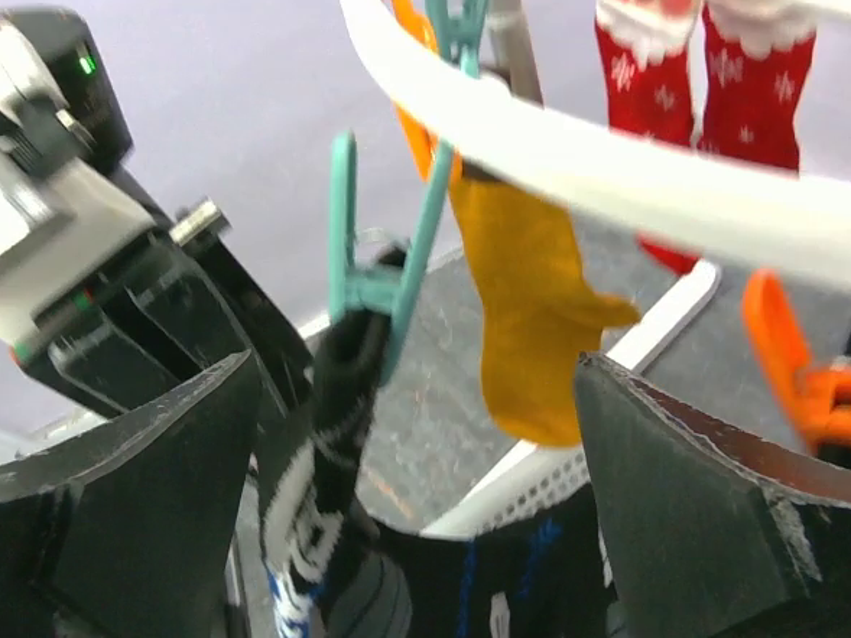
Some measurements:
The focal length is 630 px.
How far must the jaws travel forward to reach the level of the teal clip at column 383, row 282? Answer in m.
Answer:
approx. 0.01 meters
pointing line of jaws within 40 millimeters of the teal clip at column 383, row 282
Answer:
yes
